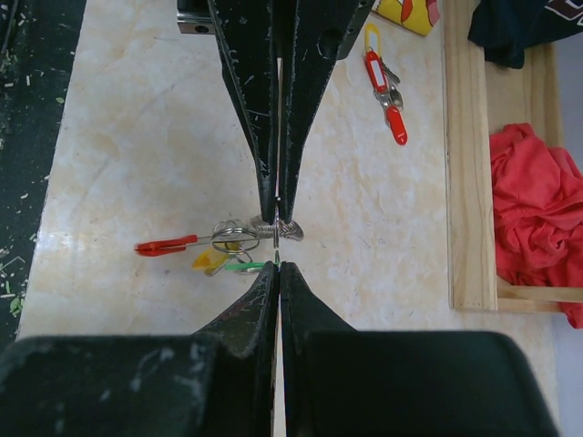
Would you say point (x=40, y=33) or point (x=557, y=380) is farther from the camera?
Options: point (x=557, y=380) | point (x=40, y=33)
point (x=557, y=380)
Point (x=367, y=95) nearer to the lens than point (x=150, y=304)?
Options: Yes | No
No
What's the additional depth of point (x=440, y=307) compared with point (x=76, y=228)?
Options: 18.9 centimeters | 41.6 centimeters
18.9 centimeters
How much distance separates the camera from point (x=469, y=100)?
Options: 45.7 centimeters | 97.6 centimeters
45.7 centimeters
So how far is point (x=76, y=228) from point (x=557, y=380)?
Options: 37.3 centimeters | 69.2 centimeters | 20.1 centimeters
69.2 centimeters
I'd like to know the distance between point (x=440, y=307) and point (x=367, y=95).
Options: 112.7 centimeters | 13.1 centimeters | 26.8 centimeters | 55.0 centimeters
26.8 centimeters
